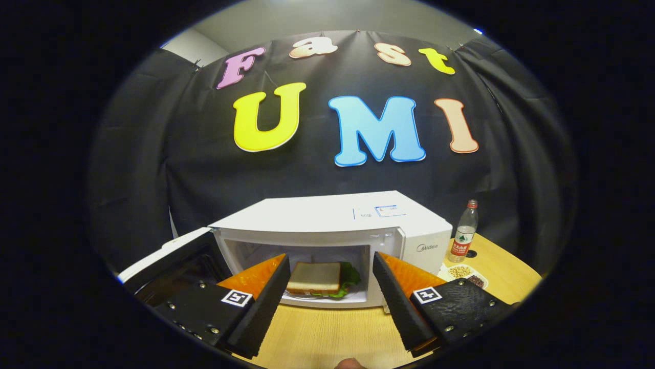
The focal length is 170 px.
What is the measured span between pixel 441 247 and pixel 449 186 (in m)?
0.47

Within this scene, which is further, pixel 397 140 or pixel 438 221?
pixel 397 140

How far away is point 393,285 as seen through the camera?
0.09 meters

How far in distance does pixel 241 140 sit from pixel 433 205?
788mm

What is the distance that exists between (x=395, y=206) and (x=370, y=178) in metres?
0.25

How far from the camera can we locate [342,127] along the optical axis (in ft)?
1.77

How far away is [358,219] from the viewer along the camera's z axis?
25.7 centimetres

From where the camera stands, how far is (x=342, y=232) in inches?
8.26

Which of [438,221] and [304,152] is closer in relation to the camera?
[438,221]

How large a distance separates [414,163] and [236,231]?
22.81 inches

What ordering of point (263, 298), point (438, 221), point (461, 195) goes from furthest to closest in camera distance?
point (461, 195), point (438, 221), point (263, 298)

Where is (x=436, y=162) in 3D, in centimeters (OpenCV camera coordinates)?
(40.5, -11.0, 52.2)

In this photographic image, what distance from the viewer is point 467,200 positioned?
1.666 feet

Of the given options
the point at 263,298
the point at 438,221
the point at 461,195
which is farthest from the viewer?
the point at 461,195

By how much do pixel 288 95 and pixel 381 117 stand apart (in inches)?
14.73

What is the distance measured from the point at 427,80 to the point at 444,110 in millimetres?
193

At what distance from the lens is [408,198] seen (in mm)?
373

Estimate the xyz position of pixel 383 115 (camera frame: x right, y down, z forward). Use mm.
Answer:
(197, -301, 527)

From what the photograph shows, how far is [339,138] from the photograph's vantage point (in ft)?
1.77

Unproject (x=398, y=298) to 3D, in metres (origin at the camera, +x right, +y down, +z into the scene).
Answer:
(0.042, 0.077, 0.072)

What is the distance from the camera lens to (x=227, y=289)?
0.07 m

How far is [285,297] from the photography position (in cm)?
25.9
